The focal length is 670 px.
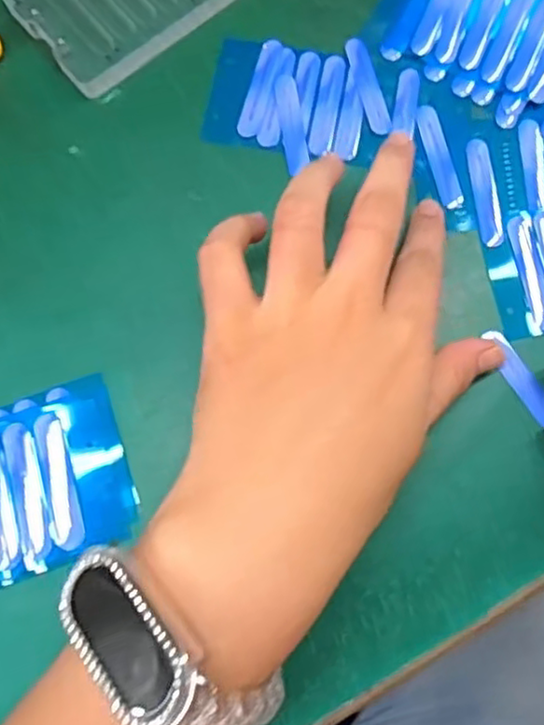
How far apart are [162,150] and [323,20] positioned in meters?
0.101

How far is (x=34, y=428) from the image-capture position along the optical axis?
273 millimetres

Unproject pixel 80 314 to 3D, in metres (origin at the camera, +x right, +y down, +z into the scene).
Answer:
(-0.078, -0.022, 0.285)

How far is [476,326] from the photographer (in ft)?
0.901

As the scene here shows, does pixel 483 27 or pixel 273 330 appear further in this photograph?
pixel 483 27

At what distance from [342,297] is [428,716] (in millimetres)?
362

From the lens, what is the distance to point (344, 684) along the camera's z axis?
10.05 inches

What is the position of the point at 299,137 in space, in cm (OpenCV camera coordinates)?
(1.3, -10.2, 29.1)

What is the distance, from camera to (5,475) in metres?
0.270

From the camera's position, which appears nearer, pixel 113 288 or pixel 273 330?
pixel 273 330

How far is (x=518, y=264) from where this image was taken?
276 mm

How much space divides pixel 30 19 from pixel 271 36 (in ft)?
0.360

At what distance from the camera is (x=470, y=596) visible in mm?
258

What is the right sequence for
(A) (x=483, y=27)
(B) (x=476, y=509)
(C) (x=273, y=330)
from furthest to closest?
(A) (x=483, y=27) → (B) (x=476, y=509) → (C) (x=273, y=330)

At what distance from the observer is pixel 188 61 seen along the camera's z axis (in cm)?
30.1

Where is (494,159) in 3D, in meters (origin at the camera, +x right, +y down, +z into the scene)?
(0.101, -0.092, 0.285)

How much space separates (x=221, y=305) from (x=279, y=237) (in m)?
0.031

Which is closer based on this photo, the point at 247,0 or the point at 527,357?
the point at 527,357

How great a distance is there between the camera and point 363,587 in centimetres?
26.1

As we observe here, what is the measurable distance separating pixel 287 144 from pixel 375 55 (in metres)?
0.063

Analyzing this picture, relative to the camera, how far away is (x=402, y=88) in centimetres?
29.3

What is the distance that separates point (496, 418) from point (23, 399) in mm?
189

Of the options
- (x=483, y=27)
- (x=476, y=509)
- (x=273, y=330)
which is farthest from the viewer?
(x=483, y=27)
